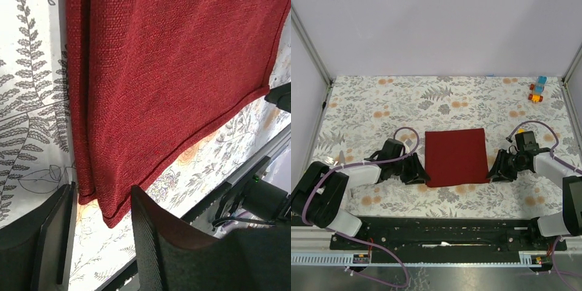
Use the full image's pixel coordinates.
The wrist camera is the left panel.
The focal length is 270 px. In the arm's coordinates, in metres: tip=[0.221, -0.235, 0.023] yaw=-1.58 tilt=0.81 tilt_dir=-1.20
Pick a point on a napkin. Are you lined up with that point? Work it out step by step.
Napkin: pixel (176, 75)
Spot straight below the gripper: (95, 183)
Error right in the picture: about 0.074 m
Error up in the picture: about 0.044 m
Picture right, in the arm's axes = (cos(yaw), sin(yaw)) = (cos(-1.58), sin(-1.58)) = (-0.009, -1.000)
Picture up, in the arm's axes = (-sin(yaw), cos(yaw)) = (1.000, -0.009)
Move = error right * picture right + error up * picture up = 0.074 * (-0.009, -1.000) + 0.044 * (1.000, -0.009) = (0.043, -0.074) m
New position = tip + move = (0.221, -0.235) + (0.043, -0.074) = (0.264, -0.309) m
Distance to move = sqrt(0.043^2 + (-0.074)^2) = 0.086 m
Lined up (within 0.02 m)? 0.086 >= 0.02, so no
